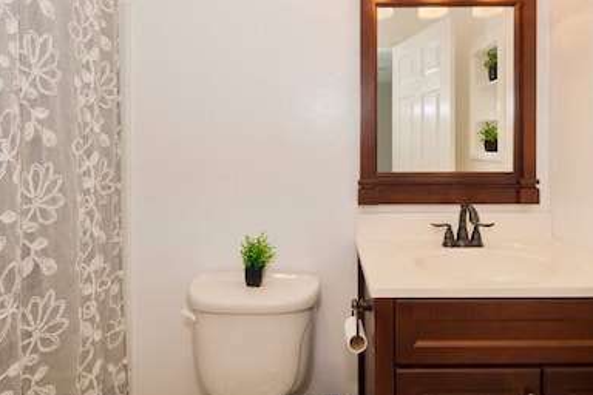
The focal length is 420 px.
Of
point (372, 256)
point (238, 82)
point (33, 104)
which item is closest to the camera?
point (33, 104)

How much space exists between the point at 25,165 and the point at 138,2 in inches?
32.1

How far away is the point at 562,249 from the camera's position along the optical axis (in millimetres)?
1339

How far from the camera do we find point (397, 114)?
58.3 inches

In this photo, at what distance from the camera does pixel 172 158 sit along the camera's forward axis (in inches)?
64.2

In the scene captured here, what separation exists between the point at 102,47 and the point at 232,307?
0.97 metres

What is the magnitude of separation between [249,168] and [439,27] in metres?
0.88

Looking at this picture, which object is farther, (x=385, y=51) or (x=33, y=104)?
(x=385, y=51)

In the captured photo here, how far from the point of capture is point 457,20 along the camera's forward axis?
4.67 ft

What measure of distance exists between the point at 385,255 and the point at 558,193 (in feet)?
2.34

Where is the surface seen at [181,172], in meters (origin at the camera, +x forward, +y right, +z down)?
(1.64, -0.42, -0.11)

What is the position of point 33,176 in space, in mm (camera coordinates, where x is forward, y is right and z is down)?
(1112, -641, -60)

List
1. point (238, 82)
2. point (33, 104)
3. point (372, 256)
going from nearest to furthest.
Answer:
point (33, 104), point (372, 256), point (238, 82)

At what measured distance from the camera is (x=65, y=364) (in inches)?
49.7

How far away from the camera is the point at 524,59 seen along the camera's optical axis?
141 cm

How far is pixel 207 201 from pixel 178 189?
0.12 meters

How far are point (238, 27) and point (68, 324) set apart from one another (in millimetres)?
1100

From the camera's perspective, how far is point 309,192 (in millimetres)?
1596

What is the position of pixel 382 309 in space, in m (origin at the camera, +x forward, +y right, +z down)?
(0.99, 0.21, 0.26)

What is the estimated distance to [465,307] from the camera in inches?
38.1

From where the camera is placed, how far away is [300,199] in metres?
1.60

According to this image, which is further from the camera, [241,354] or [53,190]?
[241,354]

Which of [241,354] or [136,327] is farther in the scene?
[136,327]
